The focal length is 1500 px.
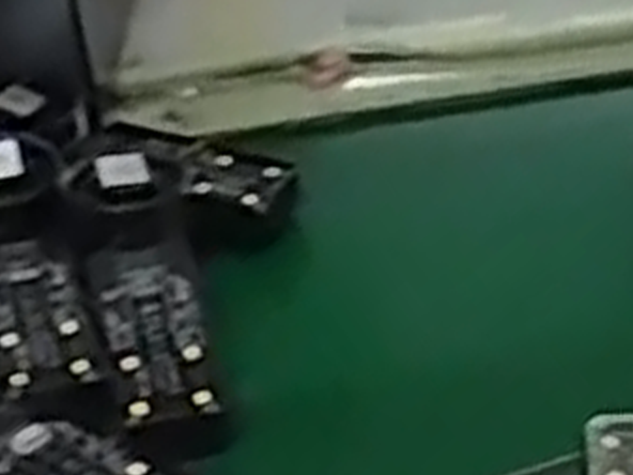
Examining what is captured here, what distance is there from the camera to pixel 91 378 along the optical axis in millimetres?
616

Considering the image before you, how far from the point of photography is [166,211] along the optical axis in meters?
0.69

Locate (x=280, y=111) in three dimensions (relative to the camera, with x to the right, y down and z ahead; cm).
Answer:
(-1.9, -7.0, 83.6)

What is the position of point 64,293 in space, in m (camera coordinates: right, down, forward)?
(-0.108, 0.025, 0.662)

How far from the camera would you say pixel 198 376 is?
614mm

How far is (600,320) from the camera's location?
0.80 metres

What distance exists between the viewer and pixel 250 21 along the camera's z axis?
39.95 inches

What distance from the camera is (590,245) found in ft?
2.56

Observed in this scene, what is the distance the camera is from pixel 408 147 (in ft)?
2.68

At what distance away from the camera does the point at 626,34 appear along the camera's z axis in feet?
2.75

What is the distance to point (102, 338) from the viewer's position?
0.64 metres

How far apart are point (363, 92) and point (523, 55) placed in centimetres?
10.2

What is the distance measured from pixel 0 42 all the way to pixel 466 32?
0.851 ft

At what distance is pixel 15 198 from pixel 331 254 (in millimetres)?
215

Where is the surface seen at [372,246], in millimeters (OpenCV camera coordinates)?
(32, 5, 851)
